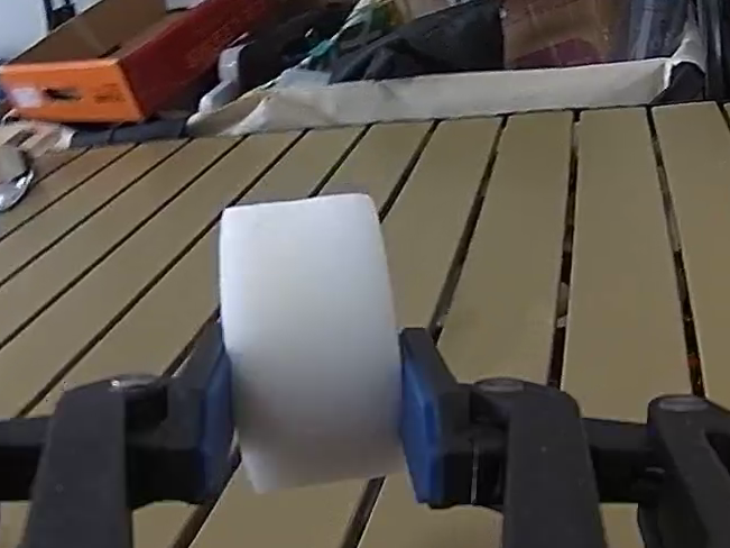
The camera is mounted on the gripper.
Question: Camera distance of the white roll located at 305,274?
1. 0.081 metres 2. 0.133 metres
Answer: 2

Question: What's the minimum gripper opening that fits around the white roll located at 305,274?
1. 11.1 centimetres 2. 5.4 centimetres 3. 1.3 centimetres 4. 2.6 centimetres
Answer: 4

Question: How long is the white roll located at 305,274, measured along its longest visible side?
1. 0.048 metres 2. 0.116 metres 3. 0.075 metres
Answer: 1

